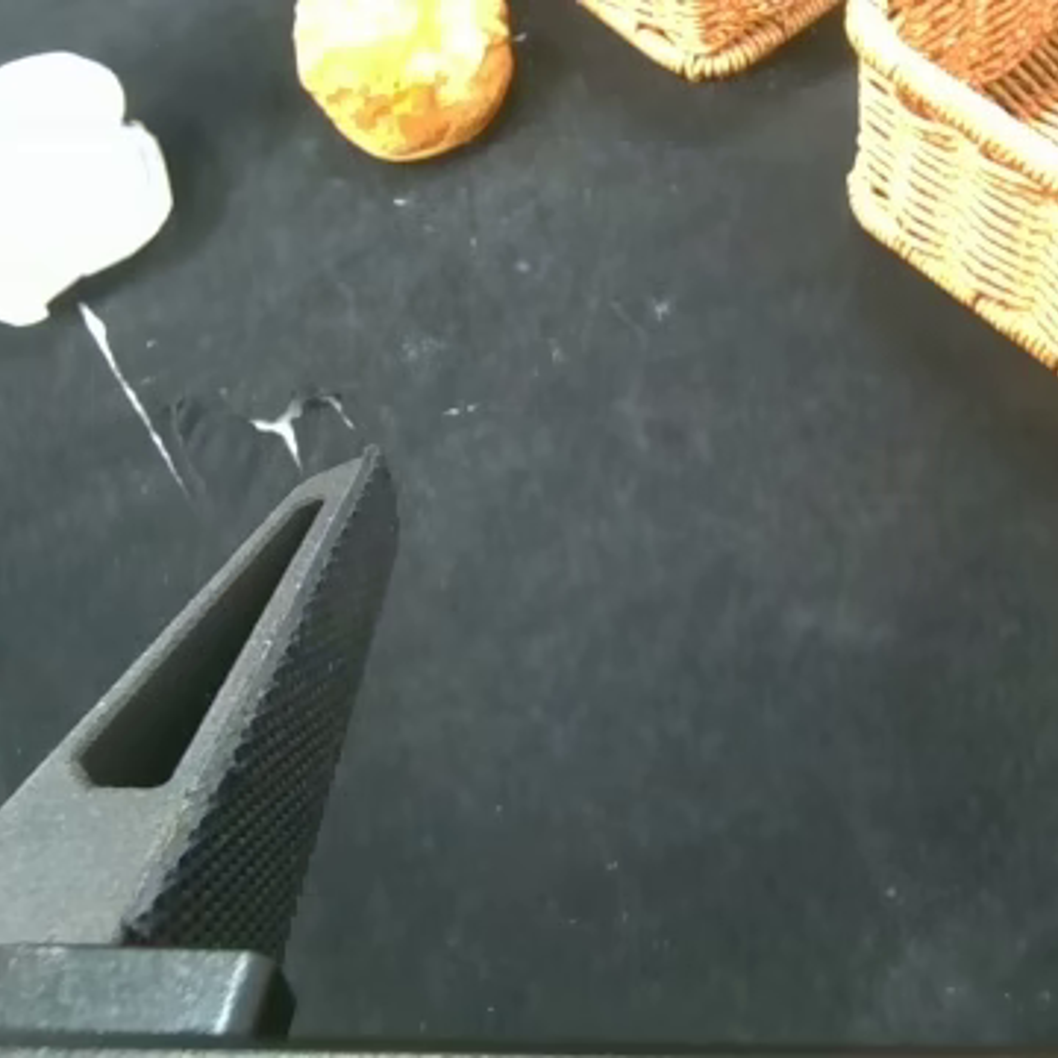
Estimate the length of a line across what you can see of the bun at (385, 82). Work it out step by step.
True span ~ 7.4 cm
Edges: (301, 82), (509, 82)
Span in the image = 509 - 301 = 208 px
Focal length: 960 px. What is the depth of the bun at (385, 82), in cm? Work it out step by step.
Depth = focal length * true span / span in the image = 960 * 7.4 / 208 = 34.2 cm
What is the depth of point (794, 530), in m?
0.269
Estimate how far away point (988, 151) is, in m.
0.239
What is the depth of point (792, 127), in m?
0.336
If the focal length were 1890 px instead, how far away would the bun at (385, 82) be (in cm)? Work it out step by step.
Depth = focal length * true span / span in the image = 1890 * 7.4 / 208 = 67.2 cm
